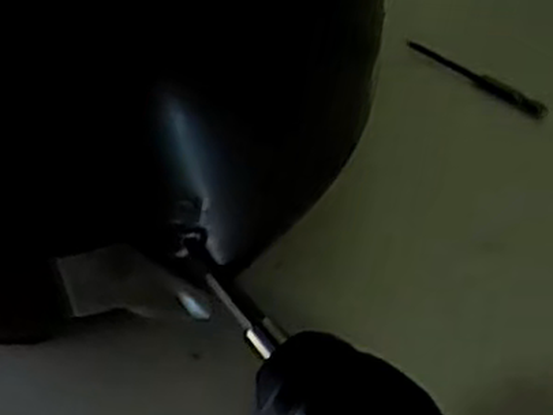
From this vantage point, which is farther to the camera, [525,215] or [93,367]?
[525,215]

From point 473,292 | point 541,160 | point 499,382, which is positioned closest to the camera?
point 499,382

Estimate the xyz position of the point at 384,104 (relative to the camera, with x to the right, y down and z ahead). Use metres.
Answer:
(0.046, -0.044, 0.408)

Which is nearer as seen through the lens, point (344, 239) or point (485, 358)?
point (485, 358)

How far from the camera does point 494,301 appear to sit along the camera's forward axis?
346 mm

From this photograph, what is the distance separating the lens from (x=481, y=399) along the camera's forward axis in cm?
31.3

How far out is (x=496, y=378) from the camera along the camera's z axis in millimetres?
319

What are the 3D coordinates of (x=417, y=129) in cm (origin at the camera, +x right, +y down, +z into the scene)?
(6.0, -3.3, 40.2)

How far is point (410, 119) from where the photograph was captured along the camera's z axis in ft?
1.330

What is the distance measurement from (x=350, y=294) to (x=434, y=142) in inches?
3.40

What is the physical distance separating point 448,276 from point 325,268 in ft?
0.154

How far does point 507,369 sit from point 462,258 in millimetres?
54

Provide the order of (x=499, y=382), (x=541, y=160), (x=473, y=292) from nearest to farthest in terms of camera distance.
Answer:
1. (x=499, y=382)
2. (x=473, y=292)
3. (x=541, y=160)

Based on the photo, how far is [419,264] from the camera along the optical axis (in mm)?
360

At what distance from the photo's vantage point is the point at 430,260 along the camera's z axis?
36.1cm

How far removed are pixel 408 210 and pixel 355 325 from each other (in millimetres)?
61

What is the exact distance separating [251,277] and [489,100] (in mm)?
141

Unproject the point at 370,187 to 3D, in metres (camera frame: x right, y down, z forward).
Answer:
(0.038, -0.008, 0.382)

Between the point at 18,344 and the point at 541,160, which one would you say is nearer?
the point at 18,344

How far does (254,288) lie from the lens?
0.346 m

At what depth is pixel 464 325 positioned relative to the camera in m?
0.338

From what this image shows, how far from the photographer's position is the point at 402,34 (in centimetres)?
42.9

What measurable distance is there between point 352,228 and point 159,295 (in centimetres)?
10.7
